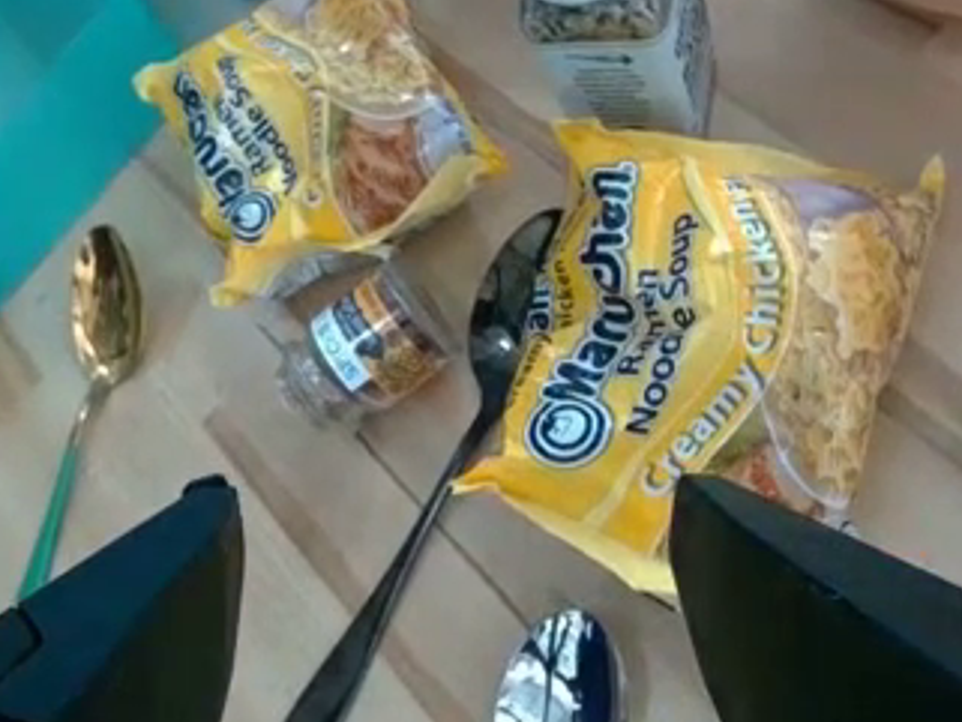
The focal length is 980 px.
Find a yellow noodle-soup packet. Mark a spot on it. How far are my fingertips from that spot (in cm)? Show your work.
Where the fingertips would meet: pixel (481, 534), depth ~ 10.9 cm
Yellow noodle-soup packet: pixel (723, 346), depth ~ 25.6 cm
Ahead = object depth - fingertip depth = 25.6 - 10.9 = 14.7 cm
Right of the fingertips ~ 7.8 cm
Down from the fingertips ~ -2.4 cm
Distance = sqrt(ahead**2 + right**2 + down**2) = sqrt(14.7**2 + 7.8**2 + (-2.4)**2) = 16.8 cm
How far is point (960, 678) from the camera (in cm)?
6.3
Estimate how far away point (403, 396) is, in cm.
34.0
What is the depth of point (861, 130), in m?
0.313
